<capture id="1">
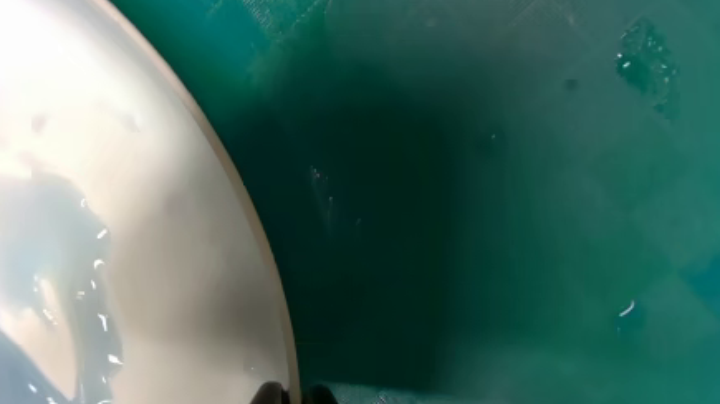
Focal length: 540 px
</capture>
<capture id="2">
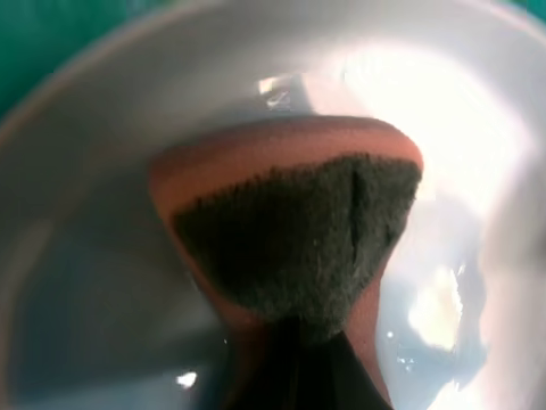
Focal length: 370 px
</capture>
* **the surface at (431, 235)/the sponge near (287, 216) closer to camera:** The sponge near (287, 216)
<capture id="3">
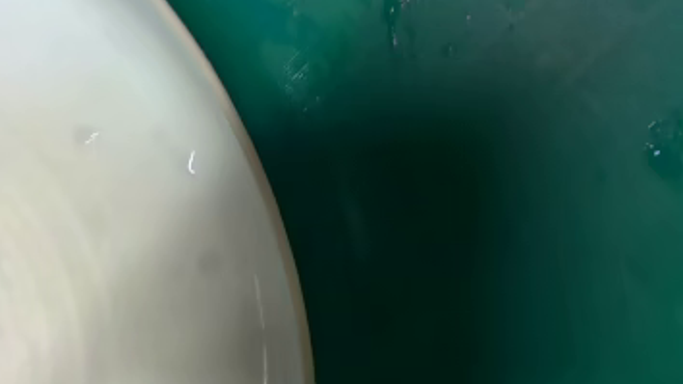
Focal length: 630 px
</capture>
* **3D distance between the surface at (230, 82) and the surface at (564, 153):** 0.056 meters
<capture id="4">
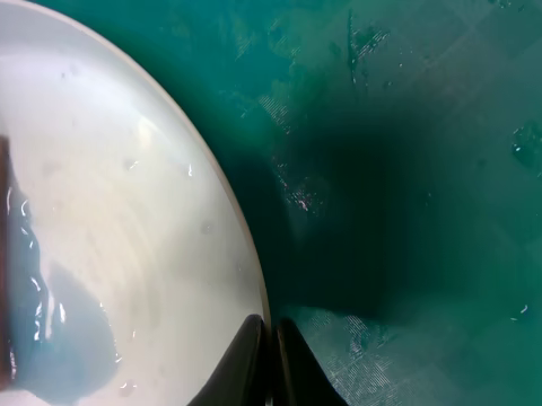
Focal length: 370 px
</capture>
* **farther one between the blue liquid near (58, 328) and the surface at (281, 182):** The blue liquid near (58, 328)
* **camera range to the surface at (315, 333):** 0.110 meters
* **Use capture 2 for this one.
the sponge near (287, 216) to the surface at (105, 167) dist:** 0.044 meters
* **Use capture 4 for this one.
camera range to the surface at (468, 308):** 0.099 meters
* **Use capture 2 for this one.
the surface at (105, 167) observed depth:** 0.090 meters
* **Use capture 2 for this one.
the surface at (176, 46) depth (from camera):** 0.084 meters
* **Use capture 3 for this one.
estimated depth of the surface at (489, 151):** 0.102 meters
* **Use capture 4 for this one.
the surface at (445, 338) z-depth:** 0.101 meters
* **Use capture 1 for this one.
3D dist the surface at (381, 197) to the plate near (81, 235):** 0.063 meters
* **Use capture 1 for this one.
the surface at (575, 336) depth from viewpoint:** 0.102 meters
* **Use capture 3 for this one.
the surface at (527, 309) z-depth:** 0.103 meters
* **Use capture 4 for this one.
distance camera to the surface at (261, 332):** 0.085 meters
